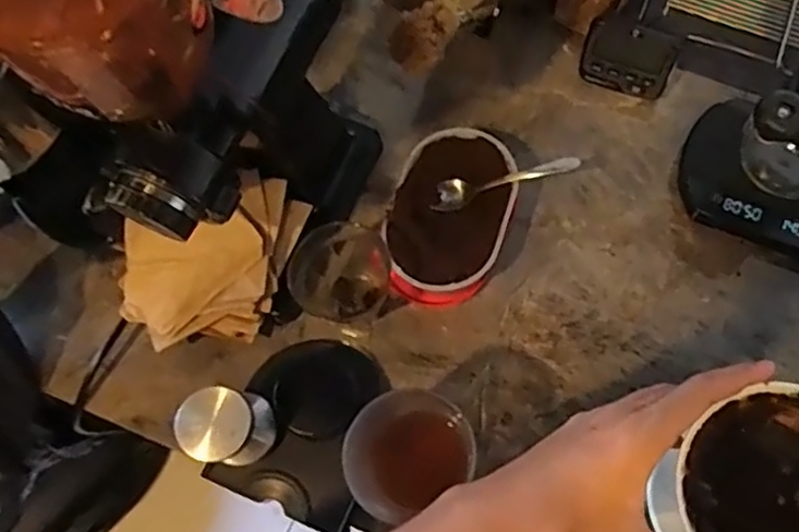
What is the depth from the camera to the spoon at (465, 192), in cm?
60.7
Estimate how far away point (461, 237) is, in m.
0.592
